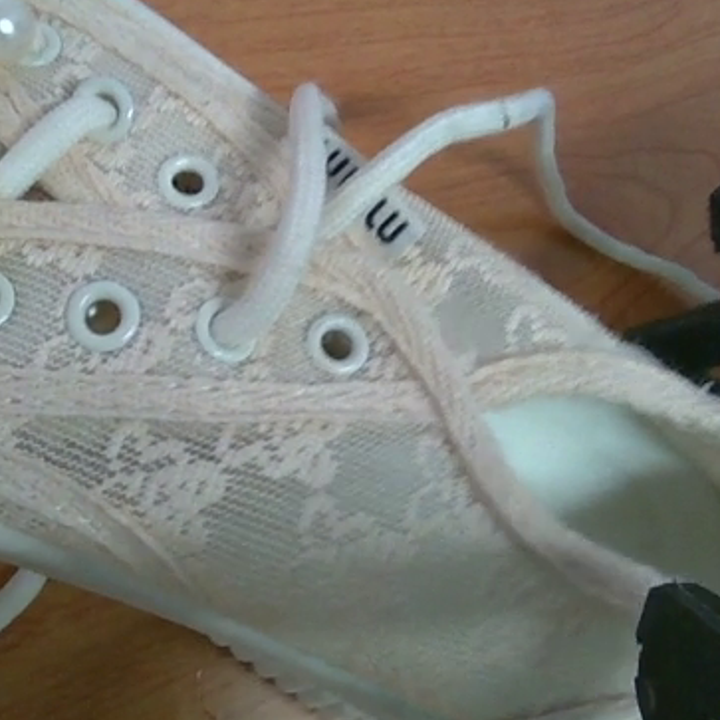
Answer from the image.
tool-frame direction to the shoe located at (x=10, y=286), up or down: Up.
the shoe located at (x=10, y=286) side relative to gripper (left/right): Left.
